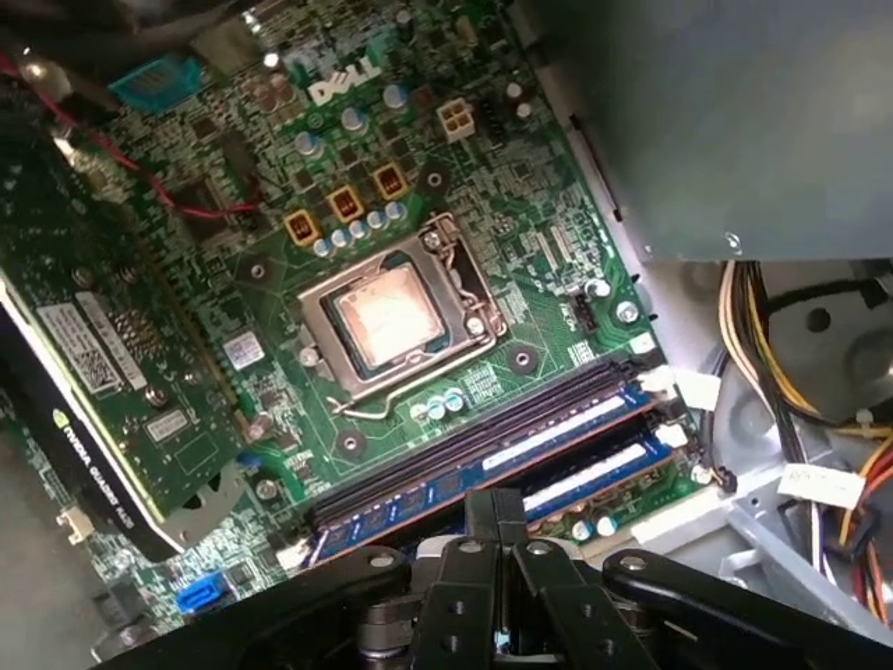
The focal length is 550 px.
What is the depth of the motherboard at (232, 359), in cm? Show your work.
Actual size ≈ 24.3 cm
Edge pixels: (27, 453), (591, 198)
Size in pixels = √((591 − 27)² + (453 − 198)²) = 619 px
Distance = focal length × actual size / size in pixels = 550 × 24.3 / 619 = 21.6 cm
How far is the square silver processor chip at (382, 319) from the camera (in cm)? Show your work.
Actual size ≈ 3.2 cm
Edge pixels: (351, 335), (427, 297)
Size in pixels = √((427 − 351)² + (335 − 297)²) = 85 px
Distance = focal length × actual size / size in pixels = 550 × 3.2 / 85 = 20.7 cm
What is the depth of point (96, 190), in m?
0.195
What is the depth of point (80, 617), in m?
0.211
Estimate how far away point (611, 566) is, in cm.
10.8
